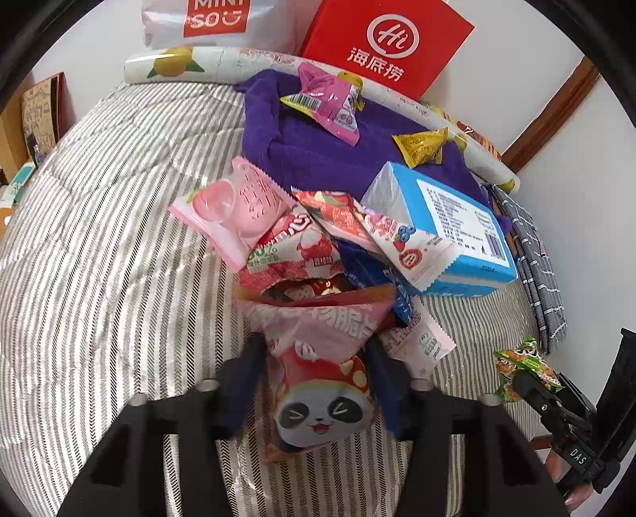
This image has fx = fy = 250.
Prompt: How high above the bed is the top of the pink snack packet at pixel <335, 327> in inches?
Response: 2.2 in

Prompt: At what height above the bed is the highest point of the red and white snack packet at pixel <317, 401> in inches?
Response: 2.0 in

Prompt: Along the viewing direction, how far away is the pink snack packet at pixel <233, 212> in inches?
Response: 5.1 in

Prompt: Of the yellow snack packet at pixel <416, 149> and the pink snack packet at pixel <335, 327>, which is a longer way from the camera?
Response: The yellow snack packet

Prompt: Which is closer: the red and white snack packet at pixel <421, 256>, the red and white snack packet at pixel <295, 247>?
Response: The red and white snack packet at pixel <421, 256>

